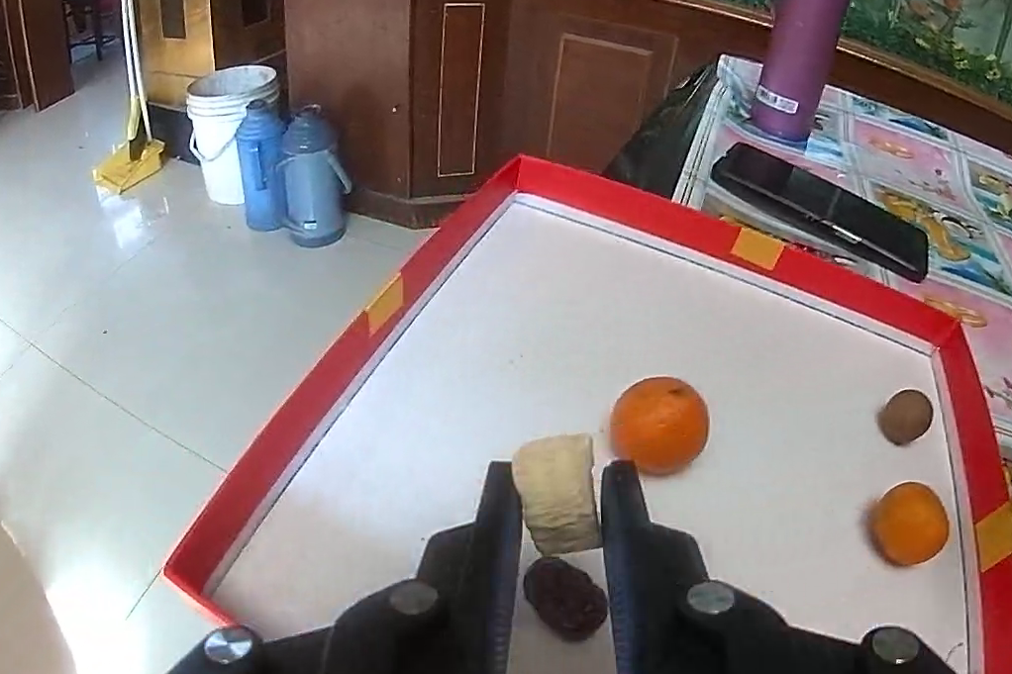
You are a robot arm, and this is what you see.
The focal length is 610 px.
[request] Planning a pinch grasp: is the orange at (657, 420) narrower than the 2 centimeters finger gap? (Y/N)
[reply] N.
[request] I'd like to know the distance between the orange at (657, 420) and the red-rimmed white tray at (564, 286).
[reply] 10.5 centimeters.
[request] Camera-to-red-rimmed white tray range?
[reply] 28.2 centimeters.
